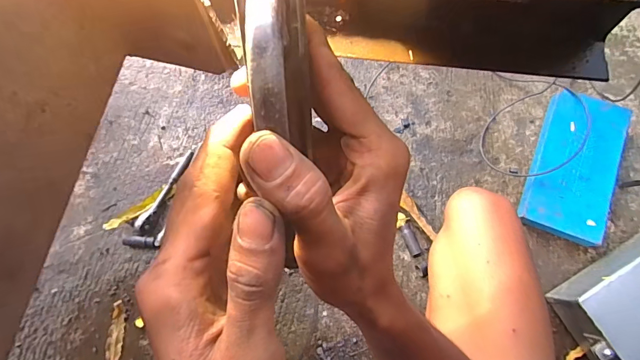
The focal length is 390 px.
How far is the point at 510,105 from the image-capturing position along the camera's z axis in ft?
2.755

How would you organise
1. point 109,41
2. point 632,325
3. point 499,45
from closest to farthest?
1. point 109,41
2. point 499,45
3. point 632,325

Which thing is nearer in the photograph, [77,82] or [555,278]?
[77,82]

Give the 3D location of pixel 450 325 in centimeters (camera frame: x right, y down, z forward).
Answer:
(16.3, 18.1, 47.1)

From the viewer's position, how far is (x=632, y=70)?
2.783 feet

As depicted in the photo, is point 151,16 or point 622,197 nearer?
point 151,16

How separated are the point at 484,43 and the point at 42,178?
0.878 ft

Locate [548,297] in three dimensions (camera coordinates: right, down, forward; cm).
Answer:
(43.7, 22.3, 70.7)

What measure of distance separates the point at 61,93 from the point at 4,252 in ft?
0.242

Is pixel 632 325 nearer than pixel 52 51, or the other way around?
pixel 52 51

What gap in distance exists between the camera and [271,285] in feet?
0.470

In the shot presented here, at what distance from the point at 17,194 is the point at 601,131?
2.991 feet

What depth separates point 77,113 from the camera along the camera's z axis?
20.1 centimetres

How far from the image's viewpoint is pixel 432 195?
804 mm

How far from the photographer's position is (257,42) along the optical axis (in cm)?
13.8

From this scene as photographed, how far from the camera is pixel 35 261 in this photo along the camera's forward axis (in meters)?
0.196

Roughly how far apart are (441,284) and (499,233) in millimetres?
101

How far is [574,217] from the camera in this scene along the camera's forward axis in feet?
2.377

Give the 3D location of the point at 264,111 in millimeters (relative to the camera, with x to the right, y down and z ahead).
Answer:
(-20, -25, 142)

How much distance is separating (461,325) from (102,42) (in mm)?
456

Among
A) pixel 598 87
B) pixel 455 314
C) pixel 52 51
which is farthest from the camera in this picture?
pixel 598 87

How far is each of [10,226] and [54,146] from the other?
1.56 inches

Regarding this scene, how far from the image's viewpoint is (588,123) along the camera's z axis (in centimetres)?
74.3
